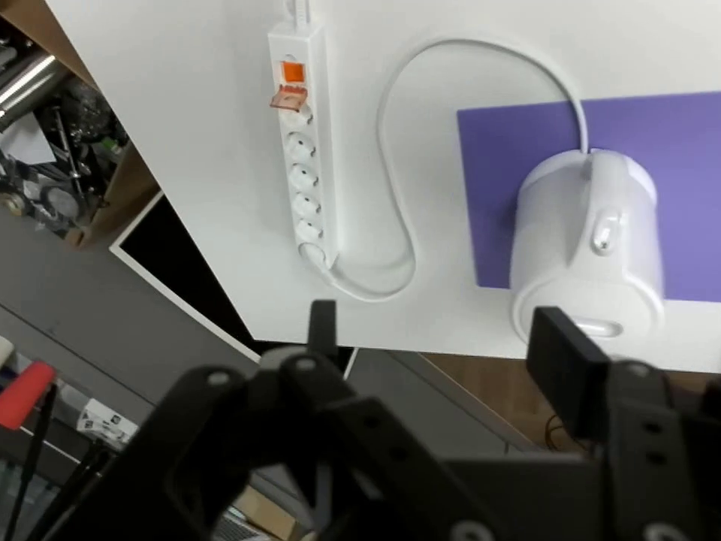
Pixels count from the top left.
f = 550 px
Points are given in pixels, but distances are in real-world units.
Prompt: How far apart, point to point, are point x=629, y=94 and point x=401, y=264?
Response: Roughly 348 mm.

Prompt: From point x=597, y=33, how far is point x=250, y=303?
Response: Roughly 657 mm.

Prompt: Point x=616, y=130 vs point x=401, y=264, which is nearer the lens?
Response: Point x=616, y=130.

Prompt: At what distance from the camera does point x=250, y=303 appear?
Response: Roughly 944 mm.

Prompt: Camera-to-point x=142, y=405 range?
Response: Roughly 1438 mm.

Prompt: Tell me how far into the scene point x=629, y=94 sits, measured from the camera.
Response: Roughly 520 mm.

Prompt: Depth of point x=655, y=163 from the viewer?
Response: Roughly 558 mm.

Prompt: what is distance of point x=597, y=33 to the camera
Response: Roughly 493 mm.

